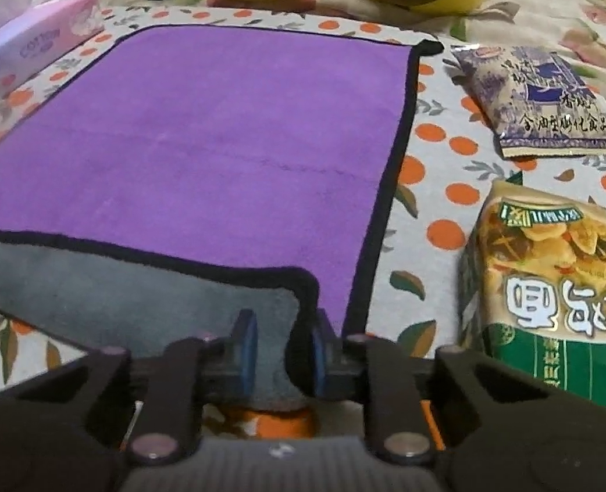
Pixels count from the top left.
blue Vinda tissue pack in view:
0
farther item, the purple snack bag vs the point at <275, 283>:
The purple snack bag
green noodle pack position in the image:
<595, 290>
